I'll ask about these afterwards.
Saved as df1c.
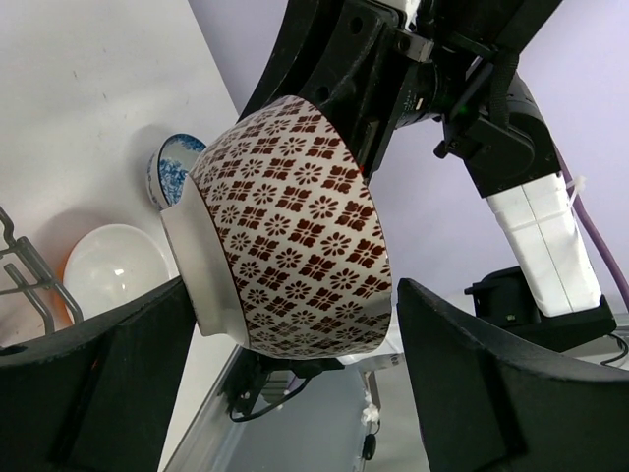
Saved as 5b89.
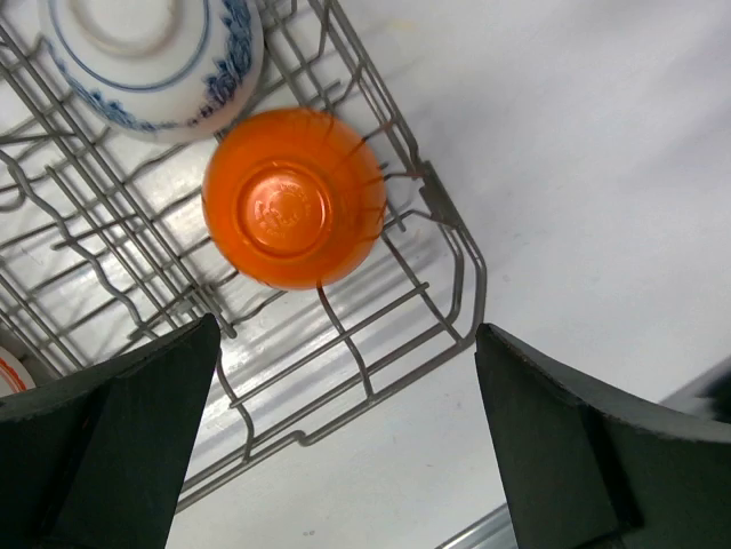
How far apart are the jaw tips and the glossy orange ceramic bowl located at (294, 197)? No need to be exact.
11 centimeters

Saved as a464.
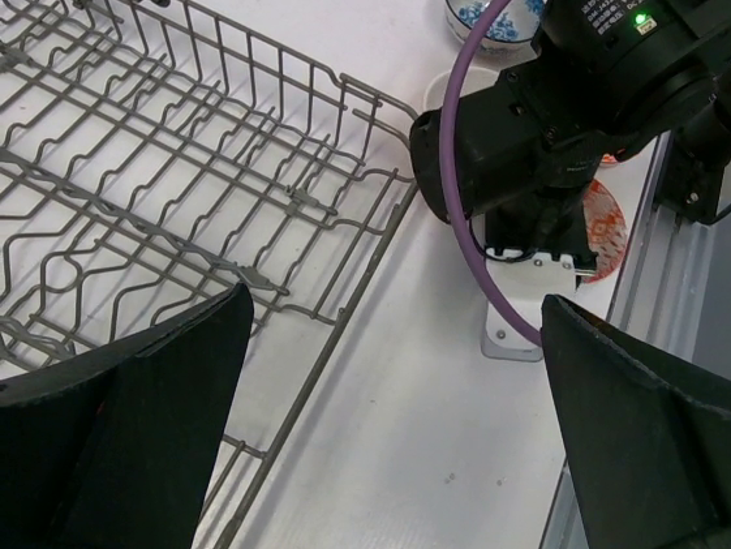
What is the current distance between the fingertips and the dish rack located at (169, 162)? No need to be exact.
37 centimeters

